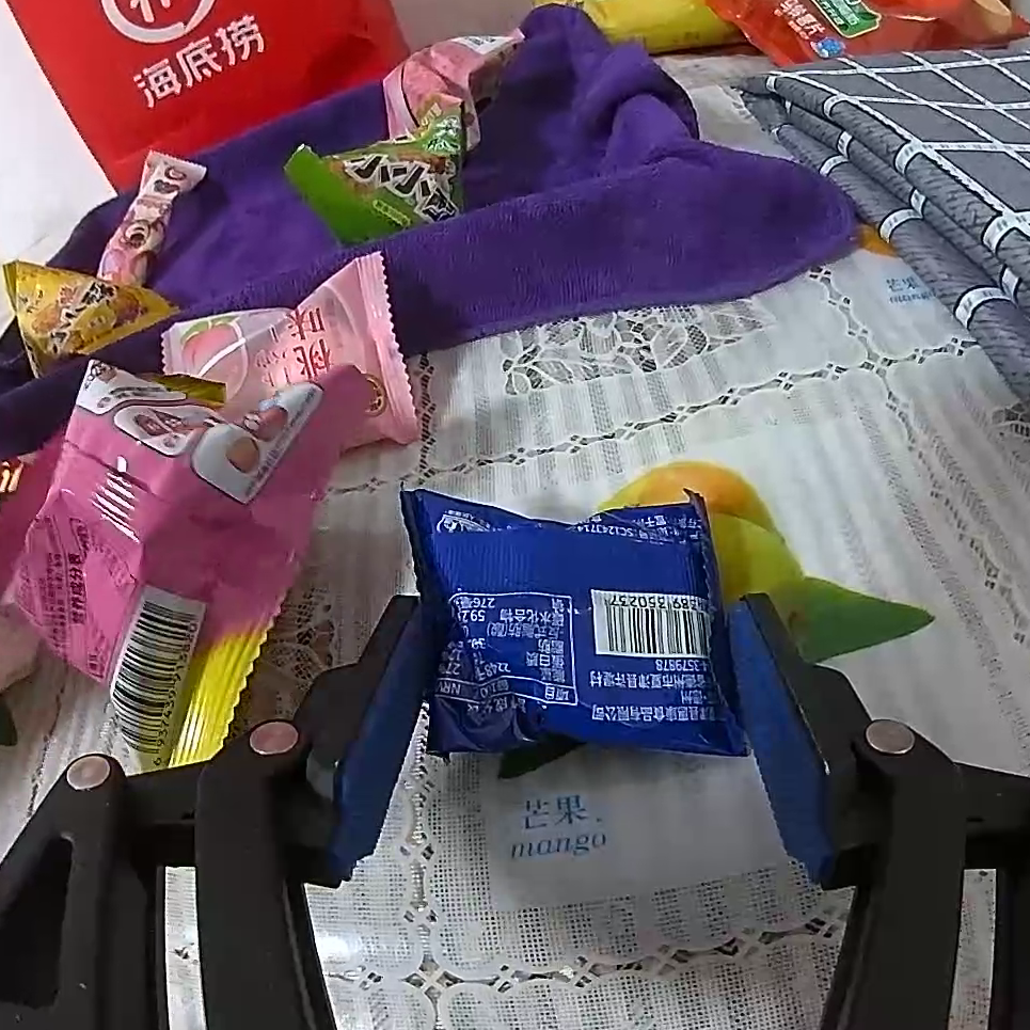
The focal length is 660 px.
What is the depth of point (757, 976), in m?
0.08
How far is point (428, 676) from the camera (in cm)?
10.1
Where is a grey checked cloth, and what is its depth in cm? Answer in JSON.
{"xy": [1019, 186], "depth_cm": 15.1}
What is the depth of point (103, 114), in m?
0.31
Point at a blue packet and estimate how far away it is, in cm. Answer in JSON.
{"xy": [592, 629], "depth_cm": 10.6}
